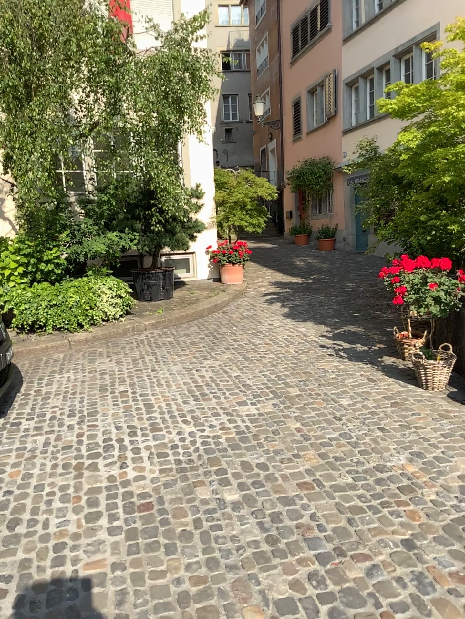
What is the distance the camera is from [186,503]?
2727 mm

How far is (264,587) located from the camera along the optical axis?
2.11 m

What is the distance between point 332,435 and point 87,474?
5.27 ft

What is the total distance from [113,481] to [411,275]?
2892mm

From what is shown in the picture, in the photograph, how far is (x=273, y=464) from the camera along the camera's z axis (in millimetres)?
3131

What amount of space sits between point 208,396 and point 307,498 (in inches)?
68.1

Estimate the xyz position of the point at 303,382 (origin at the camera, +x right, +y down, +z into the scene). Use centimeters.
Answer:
(62, 67, 460)

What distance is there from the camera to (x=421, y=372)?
4.36m

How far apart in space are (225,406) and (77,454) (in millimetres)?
1237

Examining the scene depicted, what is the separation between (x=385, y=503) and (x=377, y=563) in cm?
49

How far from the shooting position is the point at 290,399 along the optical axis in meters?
4.21

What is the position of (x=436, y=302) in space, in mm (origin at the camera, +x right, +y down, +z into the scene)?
(1763, -47, 4480)

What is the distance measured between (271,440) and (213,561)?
1.27m

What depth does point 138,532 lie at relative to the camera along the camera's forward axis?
8.18 feet

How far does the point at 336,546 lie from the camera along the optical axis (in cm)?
234

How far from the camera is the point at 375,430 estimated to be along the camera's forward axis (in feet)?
11.7

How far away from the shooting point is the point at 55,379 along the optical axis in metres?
4.97

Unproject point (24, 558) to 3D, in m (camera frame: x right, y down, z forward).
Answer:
(-0.95, 1.14, 2.33)
